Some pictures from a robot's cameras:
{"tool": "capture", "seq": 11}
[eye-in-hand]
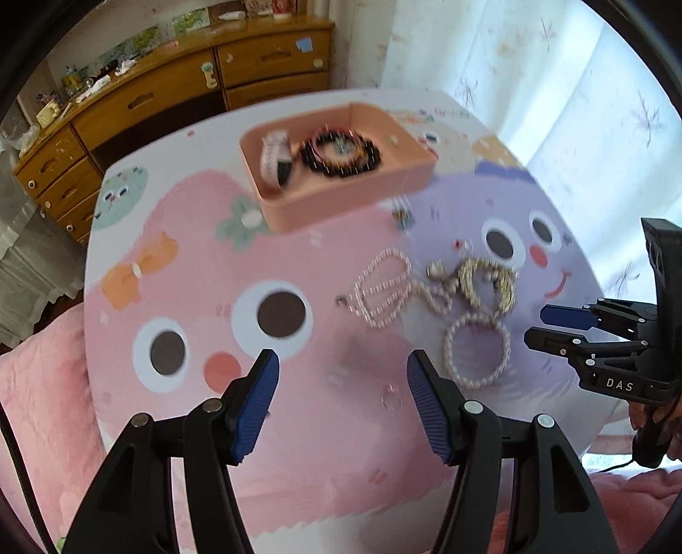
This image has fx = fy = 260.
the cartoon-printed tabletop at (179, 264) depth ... 22.4 cm
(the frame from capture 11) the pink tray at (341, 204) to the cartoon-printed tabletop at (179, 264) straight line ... 17.0 cm
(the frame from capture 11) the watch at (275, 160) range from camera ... 21.7 cm
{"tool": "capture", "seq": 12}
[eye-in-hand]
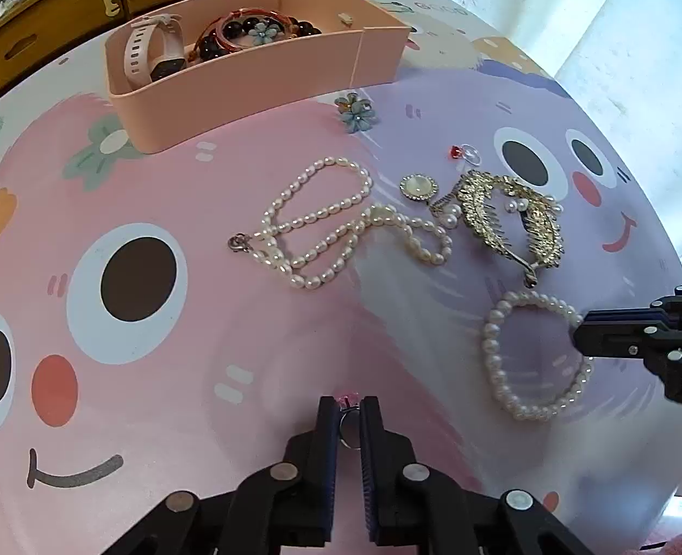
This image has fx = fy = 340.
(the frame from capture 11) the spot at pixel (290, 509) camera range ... 15.3 cm
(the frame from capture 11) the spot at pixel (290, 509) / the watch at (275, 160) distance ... 30.3 cm
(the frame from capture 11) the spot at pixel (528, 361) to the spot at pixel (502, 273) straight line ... 9.8 cm
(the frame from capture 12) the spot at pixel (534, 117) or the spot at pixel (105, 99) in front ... the spot at pixel (105, 99)
